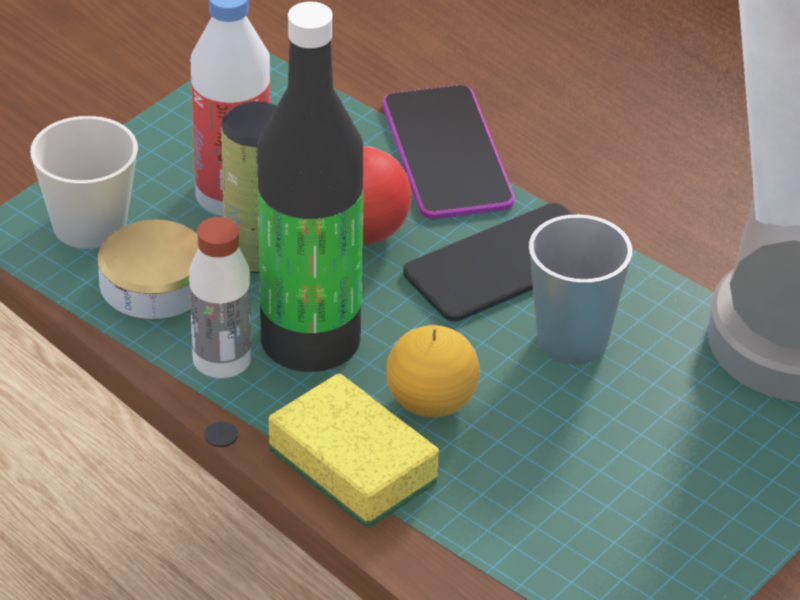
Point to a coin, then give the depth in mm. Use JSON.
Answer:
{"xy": [221, 434], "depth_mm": 1979}

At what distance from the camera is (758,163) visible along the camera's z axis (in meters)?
1.933

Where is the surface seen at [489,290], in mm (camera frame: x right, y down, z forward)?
(69, -7, 2092)

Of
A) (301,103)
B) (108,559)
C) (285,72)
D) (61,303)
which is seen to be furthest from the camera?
(108,559)

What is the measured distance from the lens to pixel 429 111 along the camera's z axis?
7.400 ft

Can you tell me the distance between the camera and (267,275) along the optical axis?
1.988m

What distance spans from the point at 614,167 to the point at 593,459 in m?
0.338

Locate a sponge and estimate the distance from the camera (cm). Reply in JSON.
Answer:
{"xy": [353, 450], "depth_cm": 192.2}

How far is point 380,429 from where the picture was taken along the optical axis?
6.360 feet

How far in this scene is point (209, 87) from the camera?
2.081 meters

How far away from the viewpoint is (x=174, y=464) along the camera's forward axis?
3.043m

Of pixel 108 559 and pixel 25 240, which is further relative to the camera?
pixel 108 559

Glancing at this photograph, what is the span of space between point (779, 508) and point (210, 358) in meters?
0.431

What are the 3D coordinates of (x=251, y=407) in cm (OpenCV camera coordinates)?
(-10.9, 7.9, 200.2)

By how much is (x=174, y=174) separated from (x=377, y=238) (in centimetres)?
19.4

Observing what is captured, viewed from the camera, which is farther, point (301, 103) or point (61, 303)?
point (61, 303)

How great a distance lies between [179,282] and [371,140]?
26.3cm

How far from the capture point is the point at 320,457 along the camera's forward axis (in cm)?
191.8

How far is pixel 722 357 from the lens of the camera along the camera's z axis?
6.675 feet
